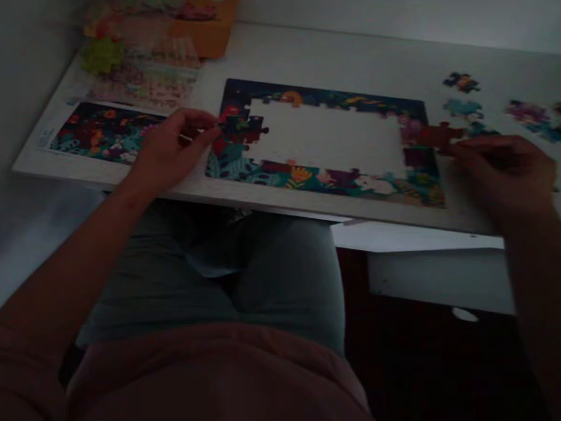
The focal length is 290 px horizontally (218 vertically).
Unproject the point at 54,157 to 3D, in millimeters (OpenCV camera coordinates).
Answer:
(-293, -86, 314)

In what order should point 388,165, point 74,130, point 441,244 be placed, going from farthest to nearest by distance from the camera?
1. point 441,244
2. point 388,165
3. point 74,130

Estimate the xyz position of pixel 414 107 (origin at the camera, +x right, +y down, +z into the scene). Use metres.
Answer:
(0.199, -0.211, 0.508)

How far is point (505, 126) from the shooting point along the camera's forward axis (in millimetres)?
538

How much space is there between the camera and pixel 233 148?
393 mm

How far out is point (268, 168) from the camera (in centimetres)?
40.4

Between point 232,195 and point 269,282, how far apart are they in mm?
240

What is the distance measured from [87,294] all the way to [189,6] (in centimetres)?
53.6

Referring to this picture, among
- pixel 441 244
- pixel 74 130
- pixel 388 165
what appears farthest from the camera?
pixel 441 244

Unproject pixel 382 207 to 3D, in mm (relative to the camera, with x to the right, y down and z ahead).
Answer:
(123, -9, 440)

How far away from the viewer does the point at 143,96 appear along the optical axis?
0.372 meters

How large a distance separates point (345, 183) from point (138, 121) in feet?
1.003

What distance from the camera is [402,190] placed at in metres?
0.455

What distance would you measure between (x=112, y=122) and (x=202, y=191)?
0.186 m

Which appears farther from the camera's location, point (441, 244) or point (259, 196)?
point (441, 244)

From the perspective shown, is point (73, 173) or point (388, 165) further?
point (388, 165)

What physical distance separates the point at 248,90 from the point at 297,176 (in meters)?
0.194

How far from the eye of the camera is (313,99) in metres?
0.462

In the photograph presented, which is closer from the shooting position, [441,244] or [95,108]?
[95,108]

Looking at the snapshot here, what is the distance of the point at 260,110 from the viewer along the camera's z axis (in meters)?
0.426

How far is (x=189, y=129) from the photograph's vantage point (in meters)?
0.338

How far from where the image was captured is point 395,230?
1.147 meters

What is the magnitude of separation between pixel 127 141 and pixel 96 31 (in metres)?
0.242
